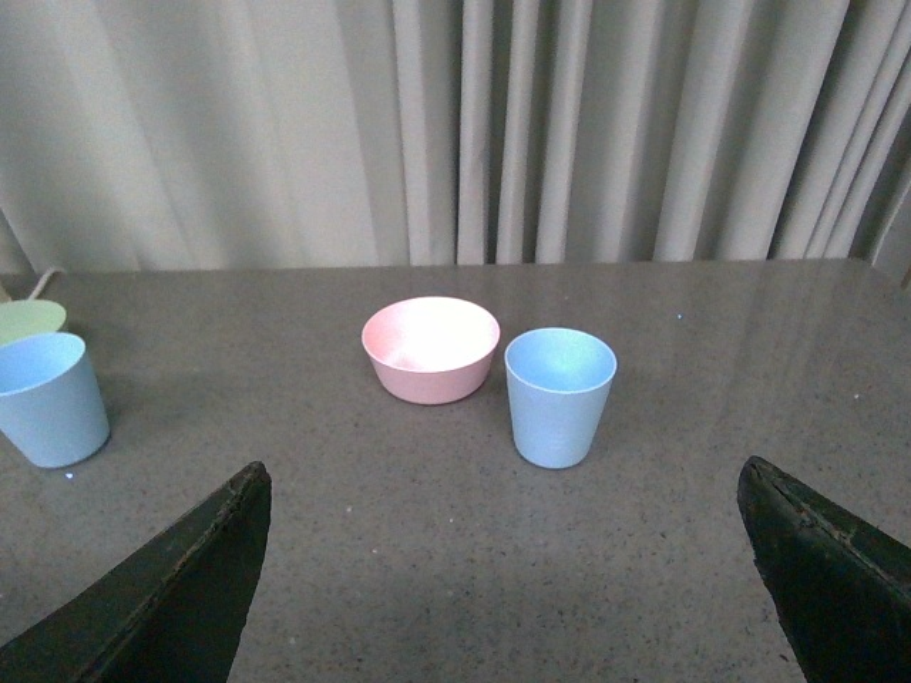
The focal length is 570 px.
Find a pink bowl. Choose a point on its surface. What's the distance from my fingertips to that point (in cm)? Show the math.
Where the fingertips would meet: pixel (500, 475), depth ≈ 10.0 cm
Pink bowl: pixel (429, 345), depth ≈ 55.4 cm
Forward = object depth - fingertip depth = 55.4 - 10.0 = 45.4 cm
Right of the fingertips ≈ -3.4 cm
Down from the fingertips ≈ -2.6 cm
Distance = √(forward² + right² + down²) = √(45.4² + (-3.4)² + (-2.6)²) = 45.6 cm
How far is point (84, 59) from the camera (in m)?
0.598
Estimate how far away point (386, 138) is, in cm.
64.6
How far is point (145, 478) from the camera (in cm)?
42.2
